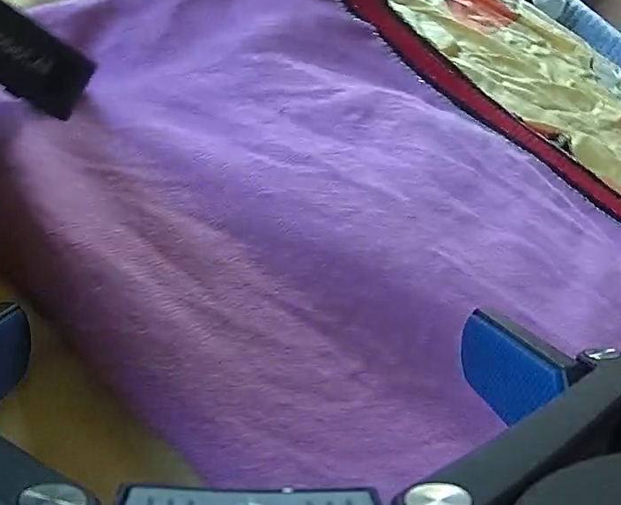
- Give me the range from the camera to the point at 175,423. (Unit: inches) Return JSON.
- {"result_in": 5.9}
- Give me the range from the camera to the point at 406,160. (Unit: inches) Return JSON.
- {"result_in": 10.5}
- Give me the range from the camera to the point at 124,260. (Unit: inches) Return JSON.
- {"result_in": 6.9}
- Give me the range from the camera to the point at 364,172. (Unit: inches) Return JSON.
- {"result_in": 9.7}
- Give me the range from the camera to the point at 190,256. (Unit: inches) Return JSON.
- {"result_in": 7.5}
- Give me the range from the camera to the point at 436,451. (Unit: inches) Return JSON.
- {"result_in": 6.9}
